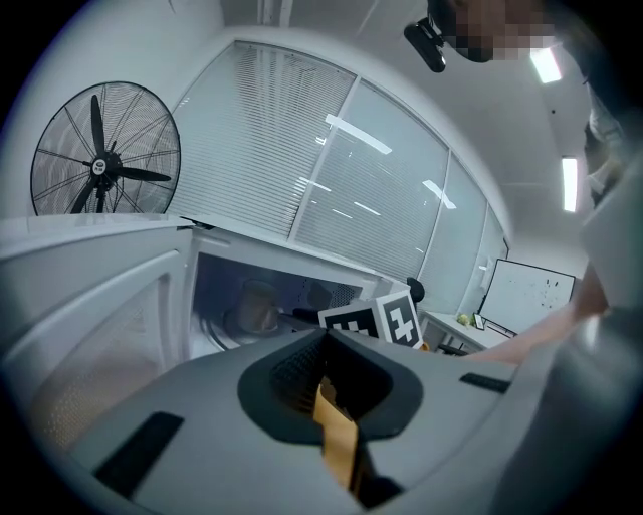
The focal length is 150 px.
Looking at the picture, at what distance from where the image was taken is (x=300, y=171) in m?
0.812

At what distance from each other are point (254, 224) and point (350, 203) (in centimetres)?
58.9

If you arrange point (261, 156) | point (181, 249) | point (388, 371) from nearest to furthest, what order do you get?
1. point (388, 371)
2. point (181, 249)
3. point (261, 156)

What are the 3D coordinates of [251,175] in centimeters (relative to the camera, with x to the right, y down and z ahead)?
(-39.7, -45.5, 74.4)

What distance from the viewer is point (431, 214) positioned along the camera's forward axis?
44.47 inches

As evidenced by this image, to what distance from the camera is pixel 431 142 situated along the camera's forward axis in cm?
103.2

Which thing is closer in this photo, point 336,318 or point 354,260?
point 336,318

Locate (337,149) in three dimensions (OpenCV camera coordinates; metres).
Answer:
(0.090, -0.678, 0.839)

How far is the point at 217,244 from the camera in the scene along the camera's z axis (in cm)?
15.2

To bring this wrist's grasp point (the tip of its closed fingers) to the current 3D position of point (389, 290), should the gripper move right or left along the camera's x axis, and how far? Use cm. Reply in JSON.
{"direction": "right", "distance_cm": 13.1}

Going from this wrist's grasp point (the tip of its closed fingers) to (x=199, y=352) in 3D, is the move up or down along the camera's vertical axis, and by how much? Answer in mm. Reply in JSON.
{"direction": "down", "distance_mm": 103}

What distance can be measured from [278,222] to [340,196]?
404mm

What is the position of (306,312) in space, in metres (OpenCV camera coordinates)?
(-0.028, 0.098, 0.258)

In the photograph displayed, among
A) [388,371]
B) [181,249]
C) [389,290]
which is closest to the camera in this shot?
[388,371]

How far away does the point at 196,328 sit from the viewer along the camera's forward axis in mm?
225

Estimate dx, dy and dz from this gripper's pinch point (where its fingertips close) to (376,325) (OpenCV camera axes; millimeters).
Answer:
(36, 3, 5)

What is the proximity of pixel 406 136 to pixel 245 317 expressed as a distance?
5.072ft

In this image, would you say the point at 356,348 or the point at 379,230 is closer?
the point at 356,348

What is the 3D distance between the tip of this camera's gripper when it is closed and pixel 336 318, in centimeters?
3.1

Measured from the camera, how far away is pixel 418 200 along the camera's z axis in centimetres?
106.8

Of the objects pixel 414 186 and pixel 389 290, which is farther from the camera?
pixel 414 186

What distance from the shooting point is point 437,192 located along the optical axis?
1119 millimetres

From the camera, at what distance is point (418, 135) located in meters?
0.983

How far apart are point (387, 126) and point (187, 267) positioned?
1.422 metres

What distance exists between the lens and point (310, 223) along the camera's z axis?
87.8 centimetres

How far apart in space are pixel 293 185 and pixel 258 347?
0.886m

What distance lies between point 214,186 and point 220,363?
0.960m
